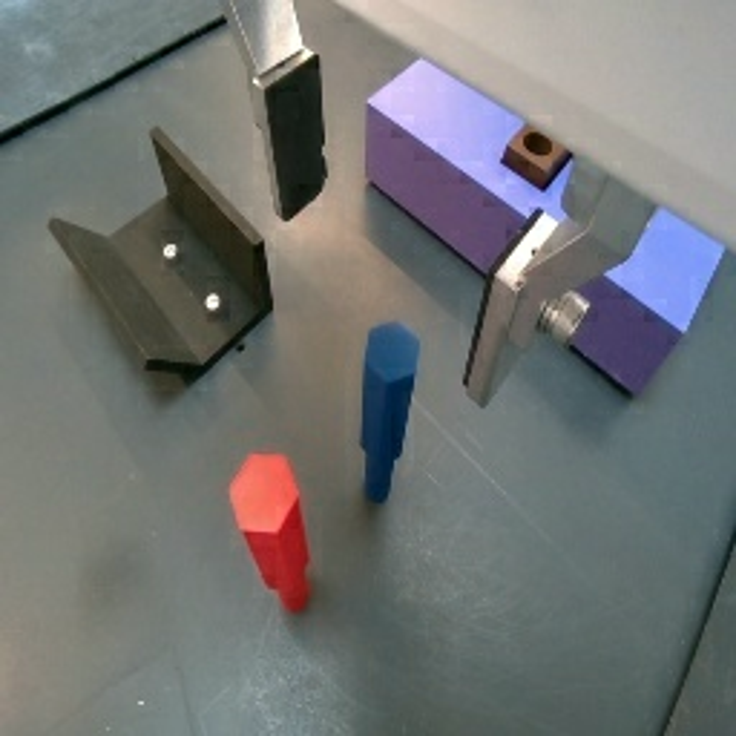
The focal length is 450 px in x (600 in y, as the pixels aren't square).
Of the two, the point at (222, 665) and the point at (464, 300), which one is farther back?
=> The point at (464, 300).
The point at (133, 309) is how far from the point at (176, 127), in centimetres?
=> Around 18.1 cm.
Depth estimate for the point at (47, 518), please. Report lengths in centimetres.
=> Around 24.2 cm.
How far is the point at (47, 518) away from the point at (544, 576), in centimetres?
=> Around 26.9 cm.
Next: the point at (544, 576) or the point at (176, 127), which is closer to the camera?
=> The point at (544, 576).
